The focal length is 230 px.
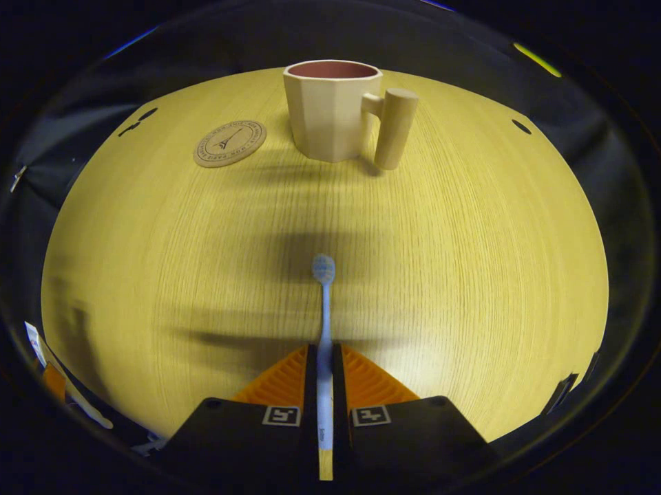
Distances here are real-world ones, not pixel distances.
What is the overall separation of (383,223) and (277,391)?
148 millimetres

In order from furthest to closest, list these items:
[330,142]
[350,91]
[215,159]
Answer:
1. [215,159]
2. [330,142]
3. [350,91]

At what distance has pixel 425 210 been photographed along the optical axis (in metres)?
0.174

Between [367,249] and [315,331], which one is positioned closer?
[315,331]

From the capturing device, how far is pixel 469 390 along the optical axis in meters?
0.117

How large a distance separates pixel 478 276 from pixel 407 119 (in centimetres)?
14.6

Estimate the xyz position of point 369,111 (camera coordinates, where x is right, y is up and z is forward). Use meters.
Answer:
(0.030, 0.115, 0.133)

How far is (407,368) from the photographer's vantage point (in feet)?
0.425

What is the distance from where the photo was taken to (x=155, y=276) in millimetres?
154

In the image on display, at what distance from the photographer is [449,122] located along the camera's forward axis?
227 mm

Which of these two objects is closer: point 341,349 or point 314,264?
point 341,349

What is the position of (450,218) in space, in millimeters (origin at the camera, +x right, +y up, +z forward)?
(105, 29, 171)

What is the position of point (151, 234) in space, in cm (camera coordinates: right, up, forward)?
(-18.0, 1.6, 17.0)

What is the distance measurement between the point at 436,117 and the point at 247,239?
296mm

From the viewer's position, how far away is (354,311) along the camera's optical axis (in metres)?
0.146

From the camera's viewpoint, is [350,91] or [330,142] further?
[330,142]

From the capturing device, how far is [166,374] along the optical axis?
0.122 meters

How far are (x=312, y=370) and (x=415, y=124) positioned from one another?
299mm

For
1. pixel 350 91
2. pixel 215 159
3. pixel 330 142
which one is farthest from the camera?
pixel 215 159

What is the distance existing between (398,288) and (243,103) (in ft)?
1.135

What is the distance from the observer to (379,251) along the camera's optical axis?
0.161m

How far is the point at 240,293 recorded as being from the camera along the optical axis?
15.1cm

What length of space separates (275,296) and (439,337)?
12.6cm
